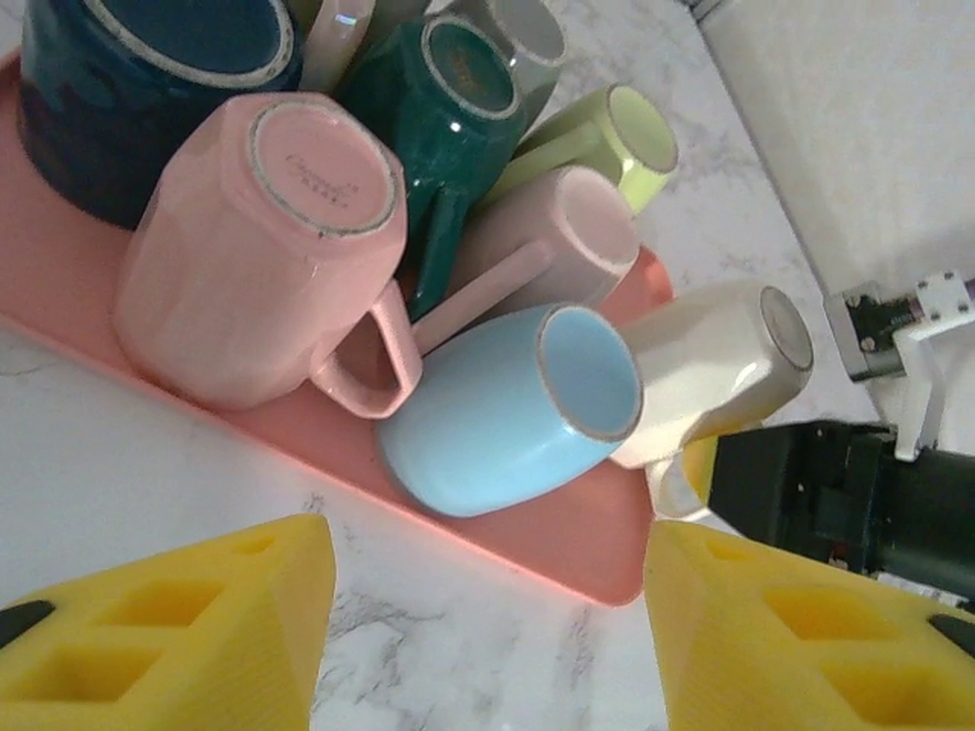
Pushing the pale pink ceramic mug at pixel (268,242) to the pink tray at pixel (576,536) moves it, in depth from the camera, farther
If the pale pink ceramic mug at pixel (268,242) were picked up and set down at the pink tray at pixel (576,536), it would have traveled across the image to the right.
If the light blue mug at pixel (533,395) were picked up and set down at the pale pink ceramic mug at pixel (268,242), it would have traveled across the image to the left.
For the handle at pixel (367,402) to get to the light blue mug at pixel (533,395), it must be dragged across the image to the right.
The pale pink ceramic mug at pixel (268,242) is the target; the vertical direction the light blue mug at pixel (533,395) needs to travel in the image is up.
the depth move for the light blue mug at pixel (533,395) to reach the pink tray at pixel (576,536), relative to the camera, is farther
